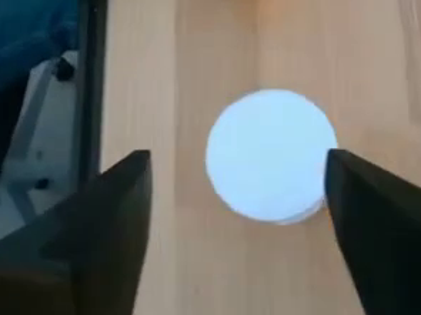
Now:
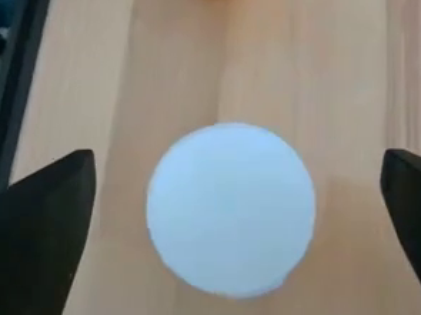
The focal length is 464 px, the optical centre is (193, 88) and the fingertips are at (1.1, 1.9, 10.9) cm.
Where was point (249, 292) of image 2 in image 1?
[296, 216]
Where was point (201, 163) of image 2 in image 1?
[243, 124]
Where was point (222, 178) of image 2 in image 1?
[261, 133]
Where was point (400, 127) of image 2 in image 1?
[420, 74]
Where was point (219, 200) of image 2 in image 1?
[260, 150]
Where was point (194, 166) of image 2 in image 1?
[238, 128]
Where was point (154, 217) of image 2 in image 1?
[213, 172]
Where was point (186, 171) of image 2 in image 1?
[232, 134]
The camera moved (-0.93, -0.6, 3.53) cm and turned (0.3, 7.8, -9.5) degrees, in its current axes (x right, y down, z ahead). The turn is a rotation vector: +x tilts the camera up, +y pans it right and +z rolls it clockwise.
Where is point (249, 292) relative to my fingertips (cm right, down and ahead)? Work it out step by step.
Match in image 1: (296, 216)
Lens distortion: small
Without the rotation = (296, 216) rotated by (-0.3, -7.8, 9.5) degrees = (209, 226)
Disparity in y = 226 - 292 = -66 px
Pixels from centre = 226 - 88 = 138 px
Depth = (focal length * move down - pixels from centre * move ahead) / disparity = (464 * (-0.6) - 138 * 3.53) / (-66) = (-278.4 - 487.14) / (-66) = -765.54 / (-66) = 11.6 cm
Right of the camera = (x - centre x) * depth / focal length = (249 - 193) * 11.6 / 464 = 1.4 cm
Down from the camera = (y - centre y) * depth / focal length = (292 - 88) * 11.6 / 464 = 5.1 cm
Offset = (right, down, depth) - fingertips = (1.4, 5.1, 11.6) - (1.1, 1.9, 10.9) = (0.3, 3.2, 0.7) cm
Would closing now pinch that exact spot? no
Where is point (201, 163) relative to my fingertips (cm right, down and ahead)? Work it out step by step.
Match in image 1: (243, 124)
Lens distortion: small
Without the rotation = (243, 124) rotated by (-0.3, -7.8, 9.5) degrees = (173, 129)
Disparity in y = 129 - 163 = -34 px
Pixels from centre = 129 - 88 = 41 px
Depth = (focal length * move down - pixels from centre * move ahead) / disparity = (464 * (-0.6) - 41 * 3.53) / (-34) = (-278.4 - 144.73) / (-34) = -423.13 / (-34) = 12.4 cm
Right of the camera = (x - centre x) * depth / focal length = (201 - 193) * 12.4 / 464 = 0.2 cm
Down from the camera = (y - centre y) * depth / focal length = (163 - 88) * 12.4 / 464 = 2.0 cm
Offset = (right, down, depth) - fingertips = (0.2, 2.0, 12.4) - (1.1, 1.9, 10.9) = (-0.9, 0.1, 1.5) cm
Would closing now pinch that exact spot? maybe
